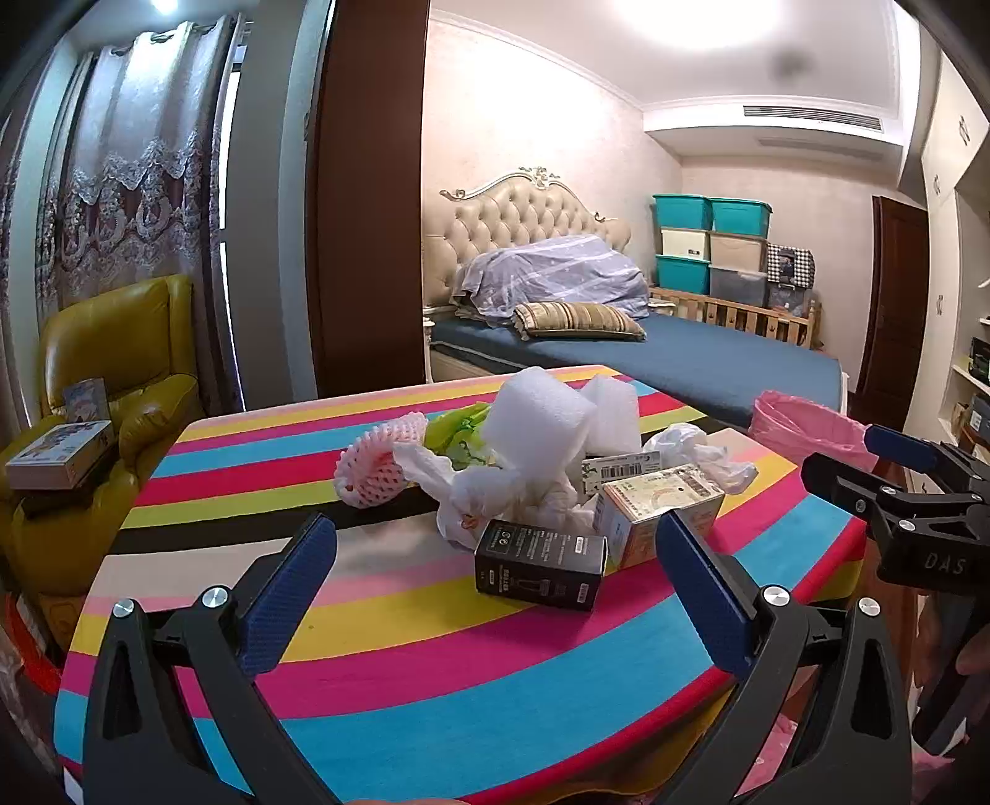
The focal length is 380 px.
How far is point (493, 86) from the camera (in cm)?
194.4
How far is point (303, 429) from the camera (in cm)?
48.1
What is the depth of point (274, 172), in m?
1.105
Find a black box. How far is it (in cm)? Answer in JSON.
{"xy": [527, 563], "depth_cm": 22.4}
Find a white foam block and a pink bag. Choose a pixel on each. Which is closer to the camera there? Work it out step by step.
White foam block: at (538, 423), depth ≈ 26.8 cm
Pink bag: at (796, 428), depth ≈ 40.5 cm
Depths: 26.8 < 40.5
Closer to the camera: white foam block
